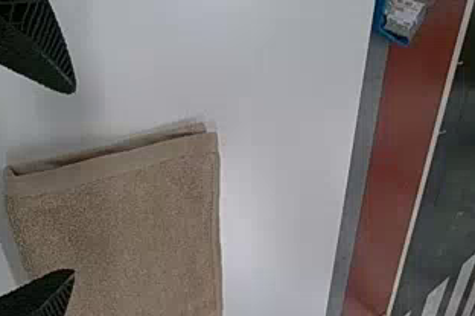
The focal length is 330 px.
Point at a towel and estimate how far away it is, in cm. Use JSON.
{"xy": [113, 208], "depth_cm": 27.7}
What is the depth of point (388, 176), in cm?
229.8
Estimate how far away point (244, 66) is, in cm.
31.0
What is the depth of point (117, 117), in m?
0.266
